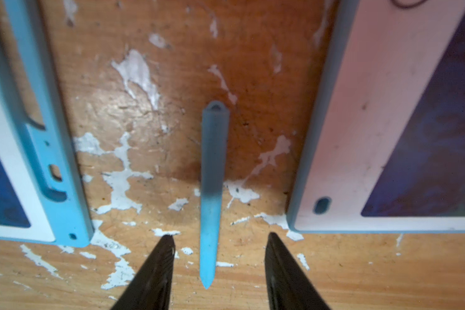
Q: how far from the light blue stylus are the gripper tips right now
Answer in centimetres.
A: About 6 cm.
